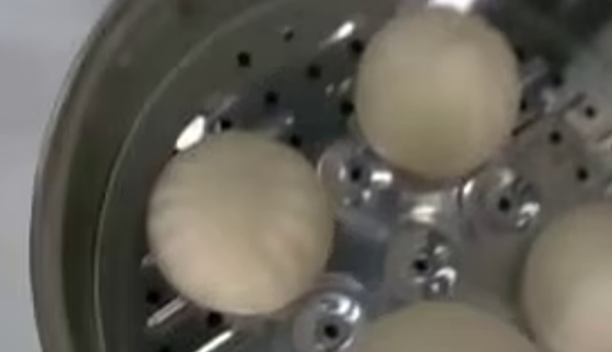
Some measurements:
(1) Tell me the distance from the viewpoint to the spot at pixel (x=63, y=326). [inches]
Solution: 9.9 inches
(2) Tell me the distance from the camera to the spot at pixel (x=588, y=88). [inches]
Solution: 13.7 inches
(3) What's the depth to the spot at pixel (x=514, y=153)? [inches]
Solution: 13.5 inches
(4) i need the depth for the spot at pixel (x=373, y=254)
[inches]
Solution: 12.8 inches
(5) distance from the spot at pixel (x=102, y=160) to the spot at pixel (x=406, y=61)? [inches]
Solution: 5.1 inches
(6) i need the depth for the spot at pixel (x=86, y=274)
[inches]
Solution: 11.3 inches
